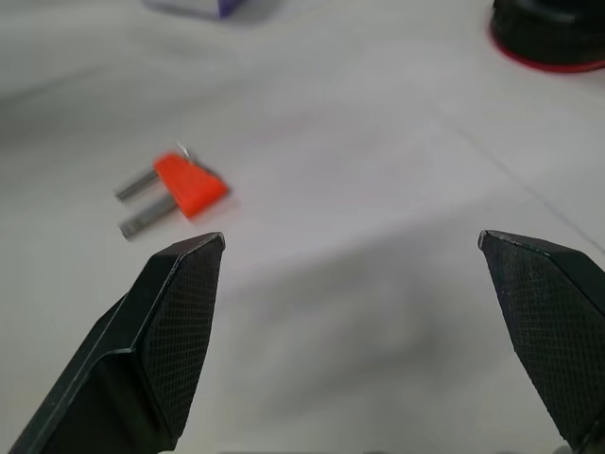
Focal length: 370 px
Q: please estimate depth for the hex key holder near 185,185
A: approx. 0.231 m
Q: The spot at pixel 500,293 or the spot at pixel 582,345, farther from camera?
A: the spot at pixel 500,293
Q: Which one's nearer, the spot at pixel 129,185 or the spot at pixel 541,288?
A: the spot at pixel 541,288
